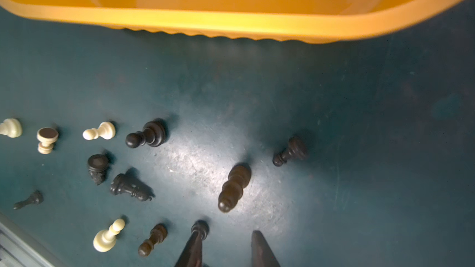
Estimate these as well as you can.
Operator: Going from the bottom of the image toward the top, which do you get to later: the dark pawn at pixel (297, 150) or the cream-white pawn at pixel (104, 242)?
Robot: the dark pawn
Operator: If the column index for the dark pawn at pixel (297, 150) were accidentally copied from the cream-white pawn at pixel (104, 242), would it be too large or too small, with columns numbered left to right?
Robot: too small
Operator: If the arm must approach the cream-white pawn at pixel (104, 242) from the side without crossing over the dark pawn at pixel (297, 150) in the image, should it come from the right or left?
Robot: left
